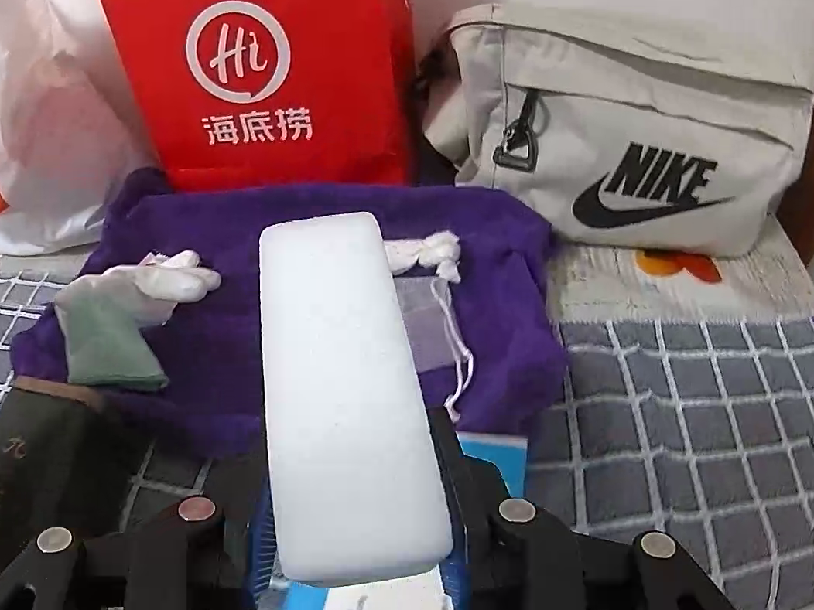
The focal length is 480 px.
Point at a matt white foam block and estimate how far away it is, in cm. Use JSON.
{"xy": [353, 465], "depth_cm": 8.5}
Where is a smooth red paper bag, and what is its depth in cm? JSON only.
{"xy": [259, 18], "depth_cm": 29.0}
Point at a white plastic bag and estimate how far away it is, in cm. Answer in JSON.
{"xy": [35, 150], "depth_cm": 32.5}
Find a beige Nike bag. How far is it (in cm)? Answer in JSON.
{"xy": [641, 133], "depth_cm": 28.1}
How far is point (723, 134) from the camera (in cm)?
26.6
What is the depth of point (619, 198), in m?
0.310
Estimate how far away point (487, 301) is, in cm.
30.4
